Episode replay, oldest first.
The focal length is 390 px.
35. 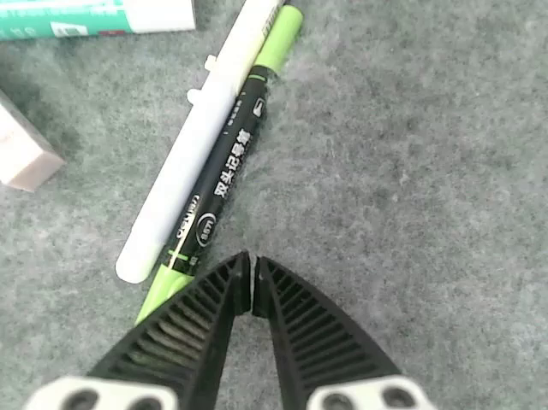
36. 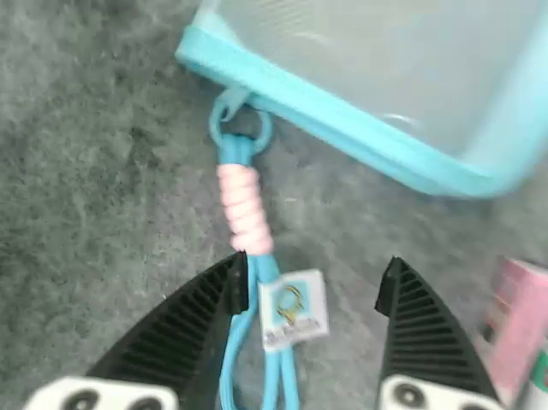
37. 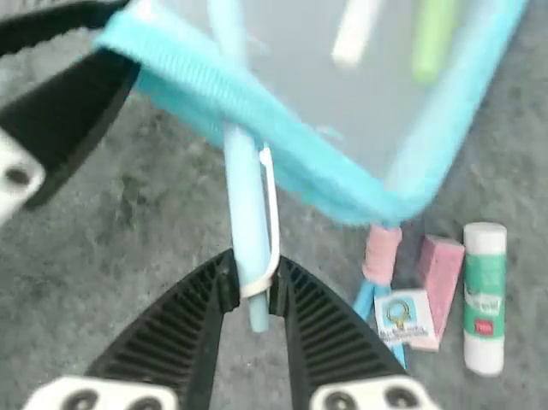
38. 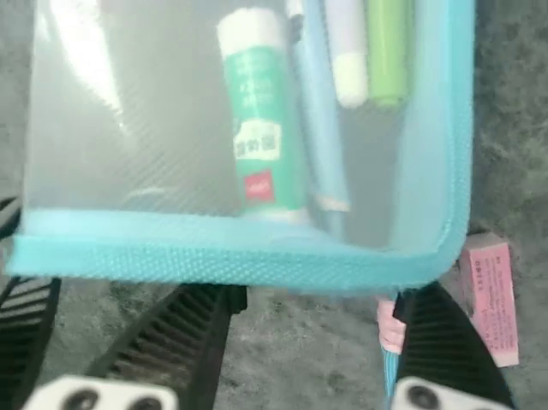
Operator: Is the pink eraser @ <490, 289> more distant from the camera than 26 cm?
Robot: No
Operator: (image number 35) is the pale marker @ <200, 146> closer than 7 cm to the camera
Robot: No
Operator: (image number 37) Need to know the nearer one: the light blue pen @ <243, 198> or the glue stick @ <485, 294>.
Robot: The light blue pen
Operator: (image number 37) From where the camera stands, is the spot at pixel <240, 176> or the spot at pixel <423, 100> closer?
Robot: The spot at pixel <240, 176>
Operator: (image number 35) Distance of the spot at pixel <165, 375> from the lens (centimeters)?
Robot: 7.8 cm
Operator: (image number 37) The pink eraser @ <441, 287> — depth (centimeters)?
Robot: 20.1 cm
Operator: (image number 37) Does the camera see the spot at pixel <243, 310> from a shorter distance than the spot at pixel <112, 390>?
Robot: No
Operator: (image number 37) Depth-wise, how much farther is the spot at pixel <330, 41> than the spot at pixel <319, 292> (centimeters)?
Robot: 7.8 cm
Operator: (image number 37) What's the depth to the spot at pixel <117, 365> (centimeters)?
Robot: 8.0 cm
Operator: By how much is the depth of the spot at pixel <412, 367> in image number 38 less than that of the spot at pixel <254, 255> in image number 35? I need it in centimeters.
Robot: 5.3 cm
